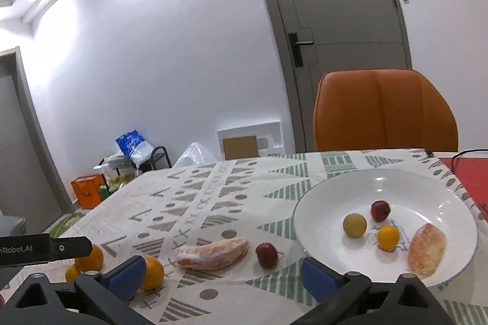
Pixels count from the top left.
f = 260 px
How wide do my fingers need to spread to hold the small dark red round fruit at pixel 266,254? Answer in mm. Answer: 21
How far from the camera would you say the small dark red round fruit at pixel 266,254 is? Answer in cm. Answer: 24.9
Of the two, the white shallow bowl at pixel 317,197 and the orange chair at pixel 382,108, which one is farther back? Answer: orange chair
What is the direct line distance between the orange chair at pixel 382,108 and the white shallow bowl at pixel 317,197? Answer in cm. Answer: 55.8
